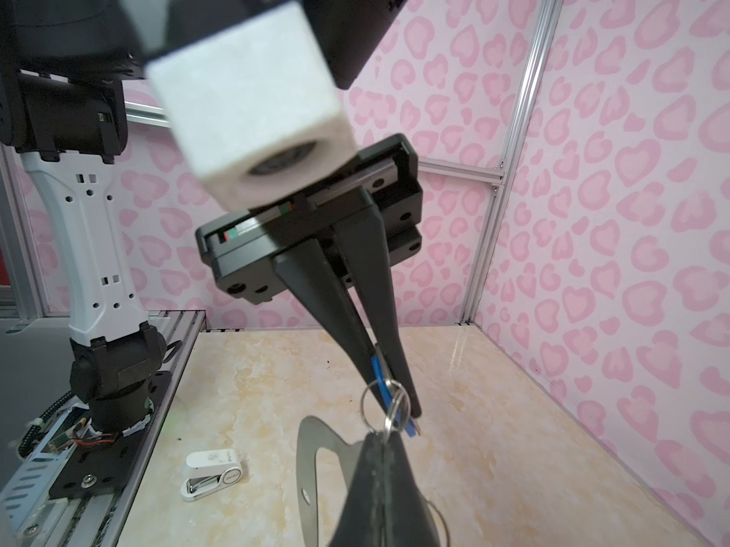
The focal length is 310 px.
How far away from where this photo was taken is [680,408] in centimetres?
44.5

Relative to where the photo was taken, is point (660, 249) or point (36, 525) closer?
point (36, 525)

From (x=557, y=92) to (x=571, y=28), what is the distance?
0.121 m

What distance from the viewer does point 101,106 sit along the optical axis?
332 millimetres

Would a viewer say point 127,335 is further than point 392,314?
Yes

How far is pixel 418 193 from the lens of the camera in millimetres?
148

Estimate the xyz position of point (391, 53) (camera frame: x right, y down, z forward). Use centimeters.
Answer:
(6.0, -45.1, 66.8)

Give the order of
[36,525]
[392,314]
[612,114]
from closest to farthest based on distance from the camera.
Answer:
[392,314]
[36,525]
[612,114]

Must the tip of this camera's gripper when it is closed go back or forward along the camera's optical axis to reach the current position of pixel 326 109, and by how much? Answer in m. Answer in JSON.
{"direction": "back", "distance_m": 0.038}

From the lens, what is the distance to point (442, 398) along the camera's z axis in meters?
0.584

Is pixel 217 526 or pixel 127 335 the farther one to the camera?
pixel 127 335

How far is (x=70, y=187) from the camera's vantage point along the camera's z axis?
0.330 metres

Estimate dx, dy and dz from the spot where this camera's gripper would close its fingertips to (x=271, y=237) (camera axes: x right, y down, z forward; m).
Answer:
(-0.042, -0.064, 0.032)

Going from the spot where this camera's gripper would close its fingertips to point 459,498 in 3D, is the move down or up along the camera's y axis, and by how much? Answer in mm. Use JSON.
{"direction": "down", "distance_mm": 236}

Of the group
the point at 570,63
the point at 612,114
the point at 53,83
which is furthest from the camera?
the point at 570,63

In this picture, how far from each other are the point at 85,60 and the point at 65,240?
0.176 metres

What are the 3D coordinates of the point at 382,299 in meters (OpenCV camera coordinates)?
(0.007, 0.010, 0.123)

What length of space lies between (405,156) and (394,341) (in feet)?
0.252

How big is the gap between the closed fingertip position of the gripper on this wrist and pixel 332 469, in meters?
0.393

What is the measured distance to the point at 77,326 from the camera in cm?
37.0

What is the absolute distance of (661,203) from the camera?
1.594ft

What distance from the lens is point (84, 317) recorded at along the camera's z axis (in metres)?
0.363

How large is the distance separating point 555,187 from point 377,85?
0.459 metres

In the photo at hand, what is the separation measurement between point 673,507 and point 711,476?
7.7 centimetres

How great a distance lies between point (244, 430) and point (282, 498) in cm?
12.3

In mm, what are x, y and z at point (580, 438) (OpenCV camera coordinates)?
(390, 279, 532)

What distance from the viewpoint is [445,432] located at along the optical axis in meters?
0.509
